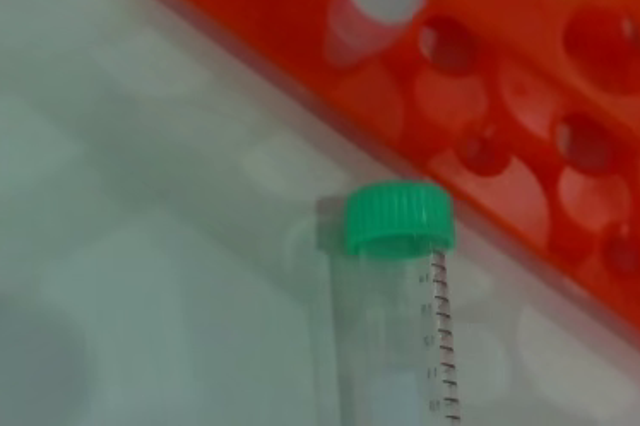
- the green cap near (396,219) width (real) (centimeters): 2.0
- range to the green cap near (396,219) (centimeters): 19.8
